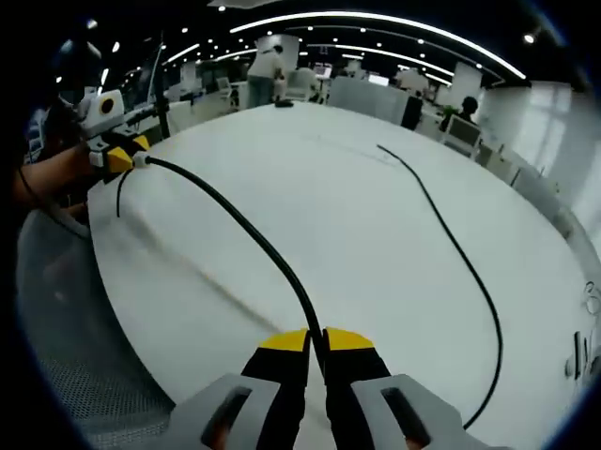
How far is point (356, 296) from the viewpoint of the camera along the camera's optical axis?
20.1cm

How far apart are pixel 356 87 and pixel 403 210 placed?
1062 mm

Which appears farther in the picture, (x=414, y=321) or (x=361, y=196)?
(x=361, y=196)

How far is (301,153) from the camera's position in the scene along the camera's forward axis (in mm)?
449

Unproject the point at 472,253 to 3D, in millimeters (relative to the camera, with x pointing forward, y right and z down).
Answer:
(261, 291, 37)

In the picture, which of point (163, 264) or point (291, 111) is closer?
point (163, 264)

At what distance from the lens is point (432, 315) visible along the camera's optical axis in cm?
18.4

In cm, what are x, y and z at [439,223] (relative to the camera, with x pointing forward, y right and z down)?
(30.8, 24.3, -1.6)

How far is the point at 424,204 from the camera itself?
34.5 centimetres

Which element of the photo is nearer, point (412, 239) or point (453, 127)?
point (412, 239)

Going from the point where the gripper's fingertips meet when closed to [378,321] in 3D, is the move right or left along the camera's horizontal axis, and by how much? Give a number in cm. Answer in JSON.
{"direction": "right", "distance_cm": 6.9}

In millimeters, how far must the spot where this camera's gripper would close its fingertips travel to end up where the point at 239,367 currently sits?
86

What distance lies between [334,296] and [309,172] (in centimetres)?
26.2

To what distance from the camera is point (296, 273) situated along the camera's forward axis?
0.216 m

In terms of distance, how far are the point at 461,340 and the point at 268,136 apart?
0.630 m

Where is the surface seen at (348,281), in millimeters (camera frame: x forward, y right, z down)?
(214, 46, 55)

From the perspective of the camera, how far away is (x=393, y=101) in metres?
0.897

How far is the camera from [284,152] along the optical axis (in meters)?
0.447

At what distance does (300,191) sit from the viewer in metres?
0.328

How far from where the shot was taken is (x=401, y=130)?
81.6cm

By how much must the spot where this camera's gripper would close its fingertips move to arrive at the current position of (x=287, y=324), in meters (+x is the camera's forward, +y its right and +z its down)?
(0.048, -0.023, 0.026)

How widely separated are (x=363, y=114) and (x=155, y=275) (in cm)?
119.0

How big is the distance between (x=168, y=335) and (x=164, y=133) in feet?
3.049

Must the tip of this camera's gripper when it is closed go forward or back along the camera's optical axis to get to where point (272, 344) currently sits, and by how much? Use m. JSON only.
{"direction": "back", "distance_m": 0.043}

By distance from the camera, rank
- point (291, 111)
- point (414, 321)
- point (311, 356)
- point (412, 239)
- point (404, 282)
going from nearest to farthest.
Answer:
point (311, 356)
point (414, 321)
point (404, 282)
point (412, 239)
point (291, 111)

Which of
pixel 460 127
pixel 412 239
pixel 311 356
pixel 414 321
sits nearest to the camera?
pixel 311 356

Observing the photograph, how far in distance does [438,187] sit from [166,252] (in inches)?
22.25
